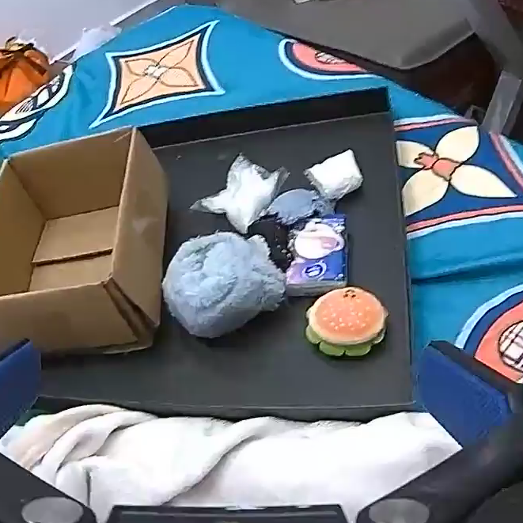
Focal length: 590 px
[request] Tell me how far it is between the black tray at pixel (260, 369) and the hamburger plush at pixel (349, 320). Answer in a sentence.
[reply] The black tray at pixel (260, 369) and the hamburger plush at pixel (349, 320) sit about 79 millimeters from each other.
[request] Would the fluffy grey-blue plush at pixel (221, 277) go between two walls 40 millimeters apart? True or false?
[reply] false
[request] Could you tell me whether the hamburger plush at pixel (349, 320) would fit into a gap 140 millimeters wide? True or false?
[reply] true
